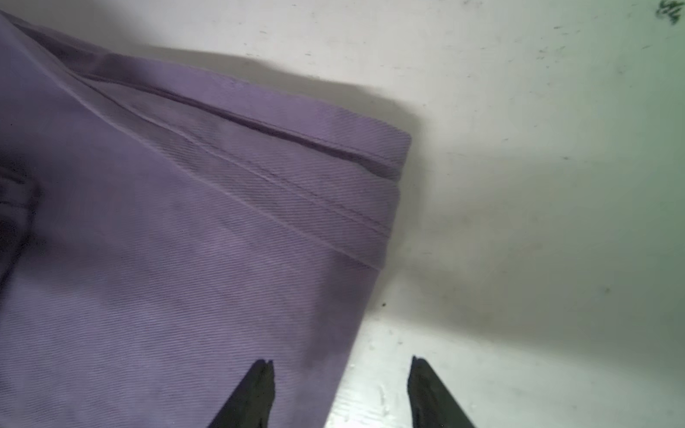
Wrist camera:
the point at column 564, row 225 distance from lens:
14.9 centimeters
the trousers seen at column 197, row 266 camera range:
13.8 centimeters
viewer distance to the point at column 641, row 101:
14.9 centimeters
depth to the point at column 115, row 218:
14.5 centimeters
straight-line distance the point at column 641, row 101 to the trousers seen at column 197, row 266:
23.5 centimeters
